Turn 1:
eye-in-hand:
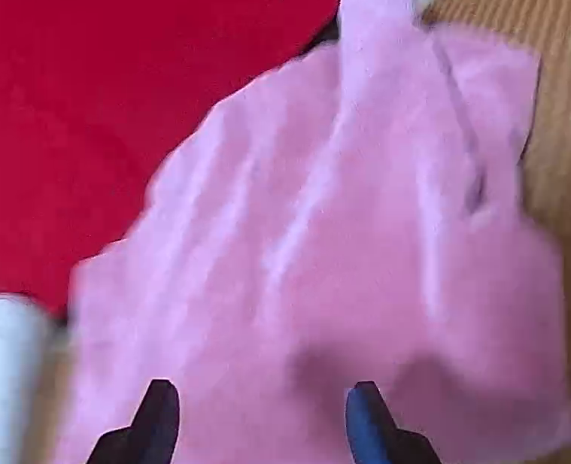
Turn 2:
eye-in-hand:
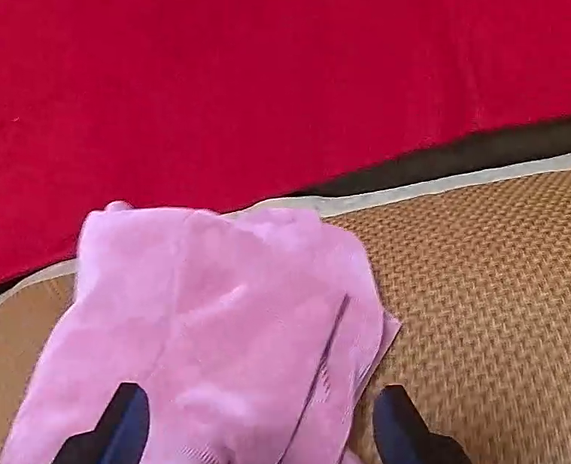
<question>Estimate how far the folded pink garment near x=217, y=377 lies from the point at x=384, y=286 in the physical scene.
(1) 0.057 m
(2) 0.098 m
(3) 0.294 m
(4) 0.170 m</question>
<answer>4</answer>
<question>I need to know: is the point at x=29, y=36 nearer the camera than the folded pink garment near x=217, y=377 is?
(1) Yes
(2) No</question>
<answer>2</answer>
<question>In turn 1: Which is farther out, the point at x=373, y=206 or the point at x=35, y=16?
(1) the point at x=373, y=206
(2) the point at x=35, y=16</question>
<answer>2</answer>
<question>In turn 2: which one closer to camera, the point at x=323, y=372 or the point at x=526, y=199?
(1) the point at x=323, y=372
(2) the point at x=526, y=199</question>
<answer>1</answer>
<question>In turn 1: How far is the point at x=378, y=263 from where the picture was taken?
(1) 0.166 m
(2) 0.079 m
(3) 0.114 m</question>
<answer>1</answer>
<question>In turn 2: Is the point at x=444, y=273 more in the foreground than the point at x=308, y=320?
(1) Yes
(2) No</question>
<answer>2</answer>
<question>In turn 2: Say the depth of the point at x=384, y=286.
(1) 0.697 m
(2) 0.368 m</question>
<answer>2</answer>
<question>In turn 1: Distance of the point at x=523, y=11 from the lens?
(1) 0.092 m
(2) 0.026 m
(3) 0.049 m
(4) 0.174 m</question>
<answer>4</answer>
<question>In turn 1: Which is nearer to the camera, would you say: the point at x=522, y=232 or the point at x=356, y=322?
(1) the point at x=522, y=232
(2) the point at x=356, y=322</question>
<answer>1</answer>
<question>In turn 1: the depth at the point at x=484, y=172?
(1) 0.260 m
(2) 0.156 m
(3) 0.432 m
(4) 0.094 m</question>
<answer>2</answer>
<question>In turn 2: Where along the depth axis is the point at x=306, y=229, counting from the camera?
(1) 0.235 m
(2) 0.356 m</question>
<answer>2</answer>
